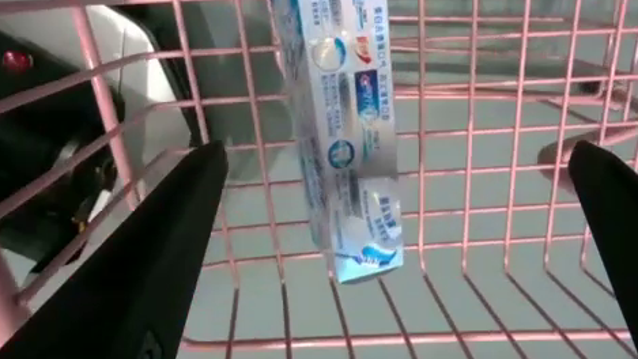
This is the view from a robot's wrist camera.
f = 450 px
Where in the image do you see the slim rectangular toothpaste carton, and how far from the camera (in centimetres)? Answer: (342,105), 16.7 cm
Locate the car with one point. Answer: Can't see any car
